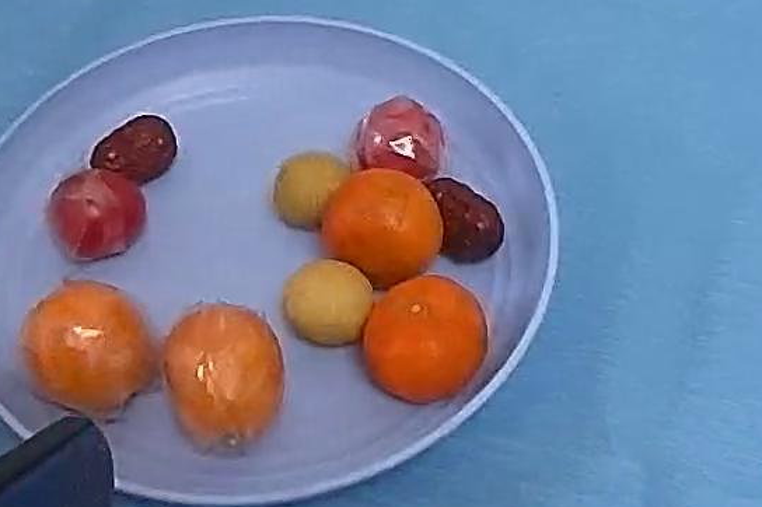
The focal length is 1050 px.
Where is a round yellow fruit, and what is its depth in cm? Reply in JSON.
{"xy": [325, 301], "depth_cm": 31.6}
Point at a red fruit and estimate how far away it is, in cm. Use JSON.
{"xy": [100, 213], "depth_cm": 32.9}
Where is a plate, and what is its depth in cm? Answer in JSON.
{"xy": [248, 93], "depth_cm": 39.1}
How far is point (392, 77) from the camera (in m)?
0.386
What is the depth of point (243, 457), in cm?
29.4
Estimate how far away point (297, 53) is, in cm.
39.5
